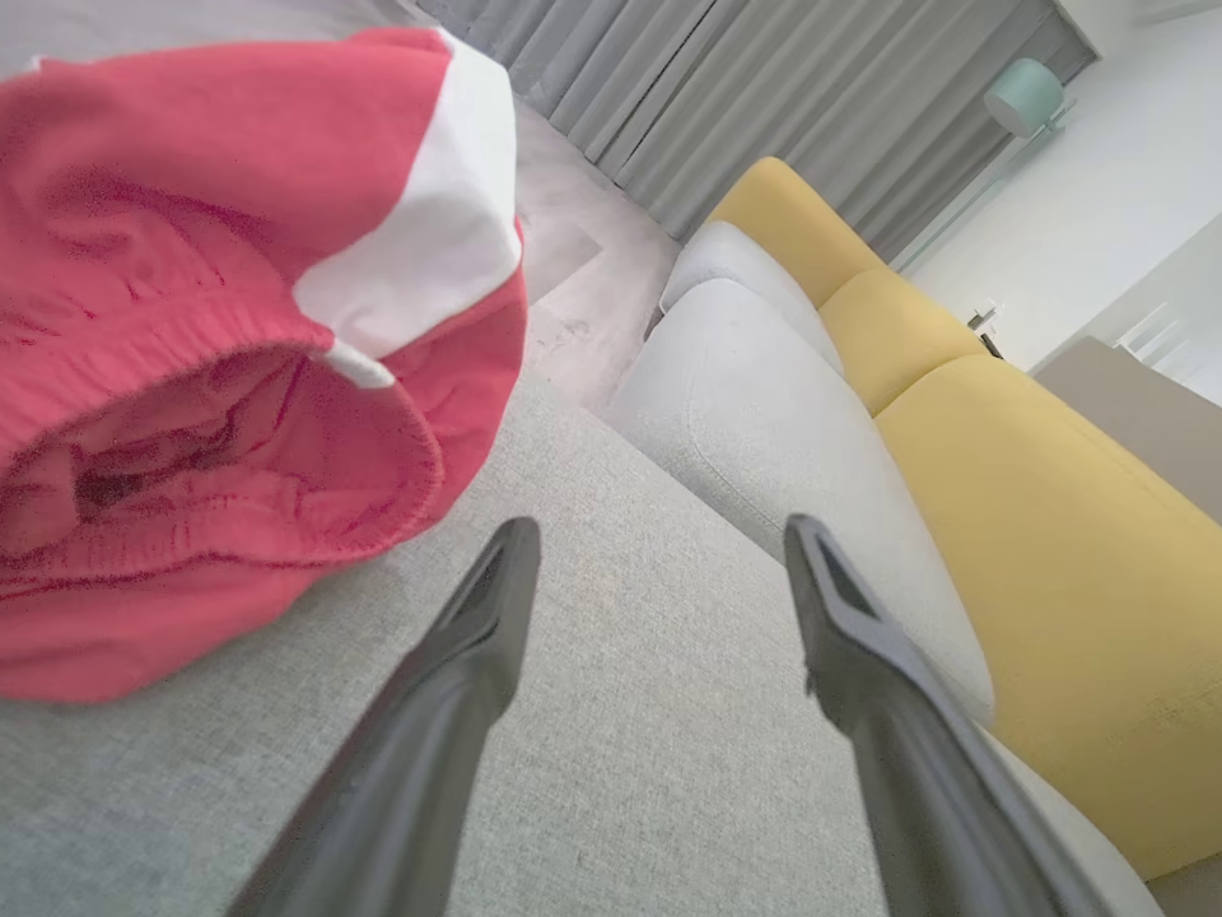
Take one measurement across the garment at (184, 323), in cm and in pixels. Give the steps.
True size ≈ 13.0 cm
Opposite edges: (184, 50), (184, 664)
Size in pixels = 664 − 50 = 614 px
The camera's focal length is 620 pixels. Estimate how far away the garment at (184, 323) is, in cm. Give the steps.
Distance from the camera = focal length × true size / size in pixels = 620 × 13.0 / 614 = 13.1 cm
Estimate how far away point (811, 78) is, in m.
3.138
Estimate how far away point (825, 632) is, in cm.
9.1
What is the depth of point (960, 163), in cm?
326.3
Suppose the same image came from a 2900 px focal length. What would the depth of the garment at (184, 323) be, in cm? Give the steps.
Distance from the camera = focal length × true size / size in pixels = 2900 × 13.0 / 614 = 61.4 cm
